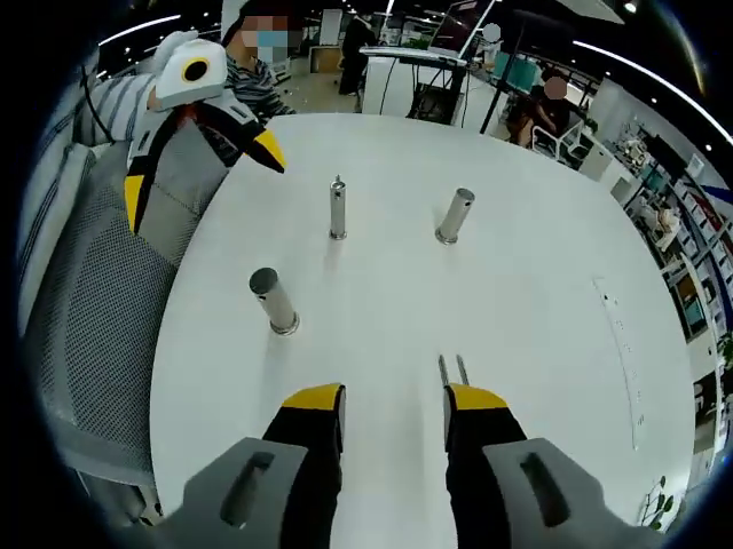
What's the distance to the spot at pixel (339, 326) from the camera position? About 0.195 m from the camera.
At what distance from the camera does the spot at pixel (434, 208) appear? I'd estimate 0.295 m.
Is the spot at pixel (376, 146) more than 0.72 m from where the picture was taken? no
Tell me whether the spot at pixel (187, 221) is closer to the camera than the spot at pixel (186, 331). no
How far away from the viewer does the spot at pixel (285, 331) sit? Depth: 0.183 m.
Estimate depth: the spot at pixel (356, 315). About 0.203 m.
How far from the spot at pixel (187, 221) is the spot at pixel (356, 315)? Straight line: 0.269 m.
